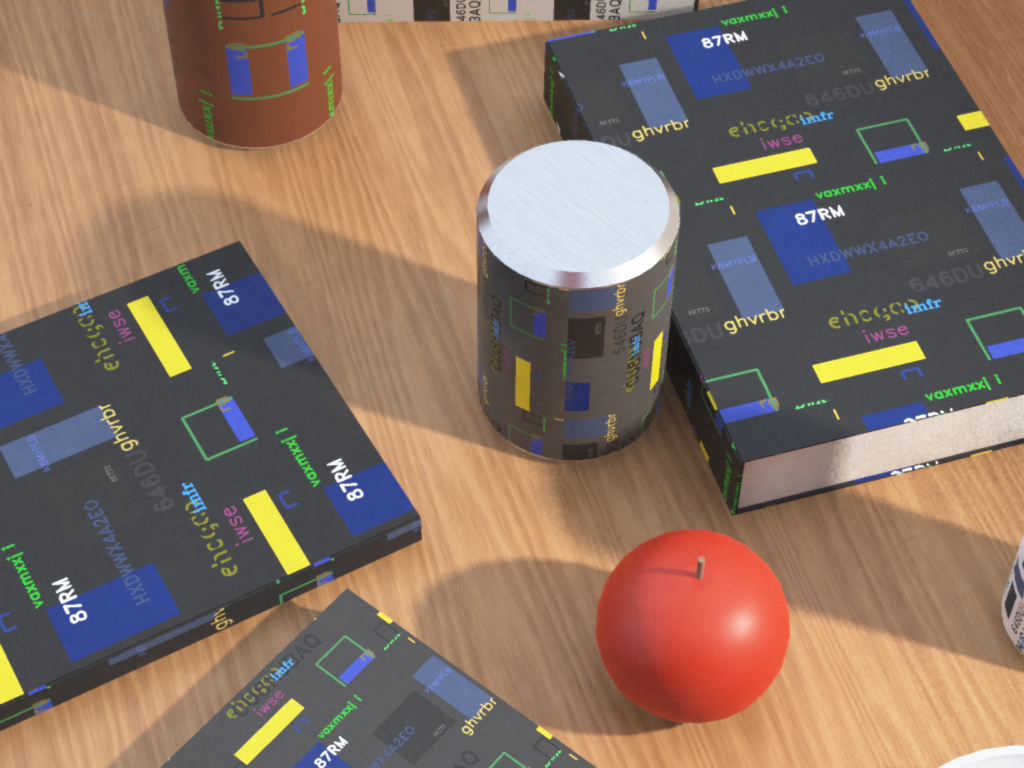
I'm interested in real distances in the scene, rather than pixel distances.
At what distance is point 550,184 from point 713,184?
12.7cm

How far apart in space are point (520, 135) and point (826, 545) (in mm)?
250

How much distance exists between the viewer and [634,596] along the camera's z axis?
71.8 cm

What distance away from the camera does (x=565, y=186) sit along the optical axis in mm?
766

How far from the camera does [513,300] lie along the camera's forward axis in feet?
2.485

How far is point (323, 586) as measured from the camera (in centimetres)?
78.7

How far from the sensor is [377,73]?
37.93 inches

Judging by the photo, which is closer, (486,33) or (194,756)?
(194,756)

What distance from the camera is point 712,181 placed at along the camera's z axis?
0.873 m

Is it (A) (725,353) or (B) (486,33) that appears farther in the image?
(B) (486,33)

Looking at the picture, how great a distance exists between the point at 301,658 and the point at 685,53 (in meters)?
0.336

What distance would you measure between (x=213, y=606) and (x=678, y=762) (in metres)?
0.177

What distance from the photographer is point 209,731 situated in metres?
0.729

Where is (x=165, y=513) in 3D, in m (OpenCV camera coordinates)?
(-0.130, 0.049, 0.789)

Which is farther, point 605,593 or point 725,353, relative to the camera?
point 725,353

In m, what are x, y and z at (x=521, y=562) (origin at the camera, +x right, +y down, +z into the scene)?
(0.004, 0.068, 0.794)

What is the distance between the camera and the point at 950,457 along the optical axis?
826 mm
